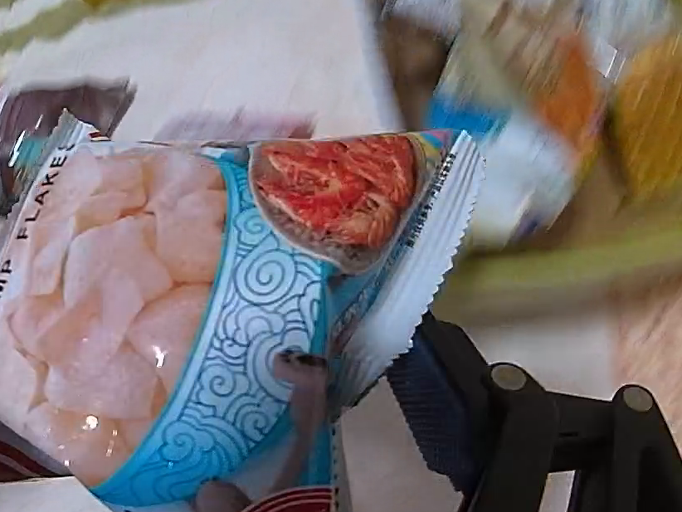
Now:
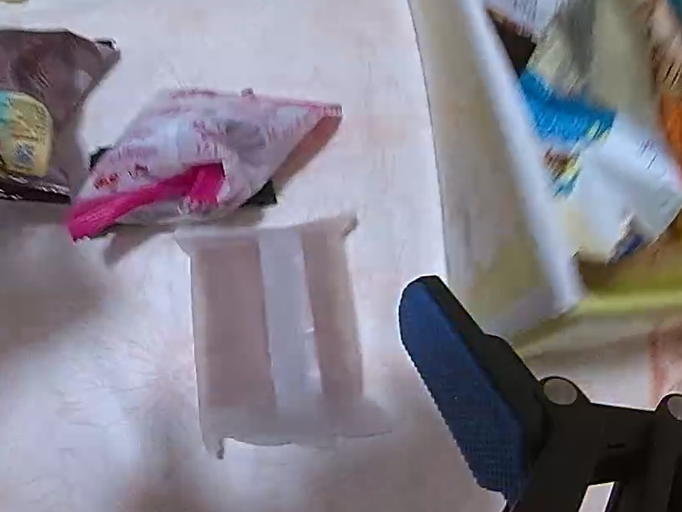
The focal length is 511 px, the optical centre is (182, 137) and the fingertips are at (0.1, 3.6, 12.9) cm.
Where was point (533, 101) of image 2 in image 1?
[443, 106]
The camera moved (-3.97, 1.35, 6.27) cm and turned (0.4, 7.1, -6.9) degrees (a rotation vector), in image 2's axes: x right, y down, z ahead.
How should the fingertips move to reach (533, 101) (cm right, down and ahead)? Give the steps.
Same point in image 1: (443, 106)
Lens distortion: too large to triangulate
Depth by eye ≈ 15.3 cm
Right of the camera ≈ 12.8 cm
Down from the camera ≈ -1.3 cm
Offset = (right, down, depth) - fingertips = (12.8, -1.3, 15.3) - (0.1, 3.6, 12.9) = (12.7, -4.9, 2.4) cm
Would closing now pinch that exact spot? no
